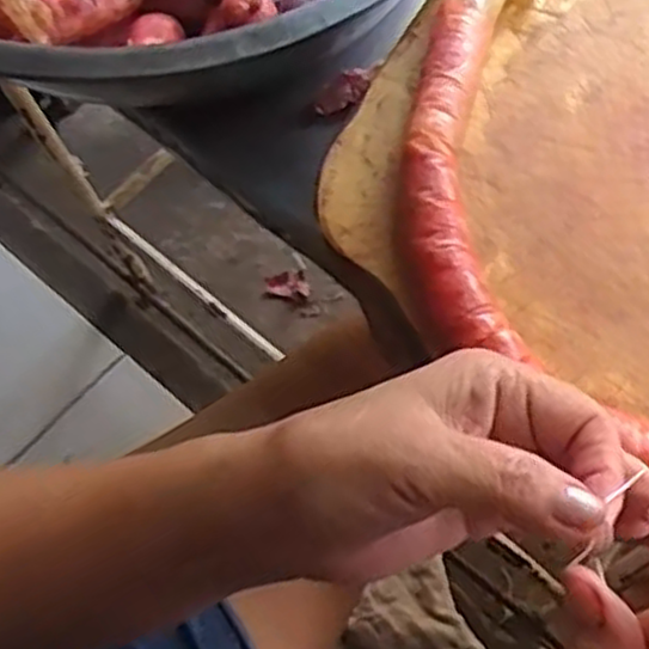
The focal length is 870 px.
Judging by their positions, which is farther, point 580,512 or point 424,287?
point 424,287

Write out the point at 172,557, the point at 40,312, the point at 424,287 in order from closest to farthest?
the point at 172,557 → the point at 424,287 → the point at 40,312

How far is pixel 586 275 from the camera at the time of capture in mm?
423

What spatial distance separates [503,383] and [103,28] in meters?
0.38

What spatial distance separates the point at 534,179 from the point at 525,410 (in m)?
0.20

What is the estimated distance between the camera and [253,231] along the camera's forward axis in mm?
1373

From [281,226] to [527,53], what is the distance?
0.20 m

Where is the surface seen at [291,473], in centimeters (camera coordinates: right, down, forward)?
(-0.9, 4.5, 28.2)

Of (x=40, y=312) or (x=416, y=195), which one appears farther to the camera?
(x=40, y=312)

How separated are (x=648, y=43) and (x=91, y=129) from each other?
115.6cm

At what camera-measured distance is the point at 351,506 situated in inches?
10.85

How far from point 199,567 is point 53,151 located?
2.491 feet

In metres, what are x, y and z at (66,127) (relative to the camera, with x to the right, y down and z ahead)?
(-0.412, -0.326, 1.459)

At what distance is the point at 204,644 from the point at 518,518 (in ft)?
0.96

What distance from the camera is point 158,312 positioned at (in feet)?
4.38

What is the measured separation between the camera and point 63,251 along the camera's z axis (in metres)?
1.32

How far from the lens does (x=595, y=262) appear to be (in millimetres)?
425

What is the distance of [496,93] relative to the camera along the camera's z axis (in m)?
0.47

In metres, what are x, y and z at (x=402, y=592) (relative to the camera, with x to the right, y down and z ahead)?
(0.099, 0.313, 1.078)

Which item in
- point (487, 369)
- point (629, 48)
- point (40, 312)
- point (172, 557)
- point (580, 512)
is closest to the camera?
point (580, 512)

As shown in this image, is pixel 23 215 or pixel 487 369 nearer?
pixel 487 369

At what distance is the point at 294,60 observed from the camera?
56.1 centimetres

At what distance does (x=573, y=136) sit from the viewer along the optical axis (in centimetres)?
45.5
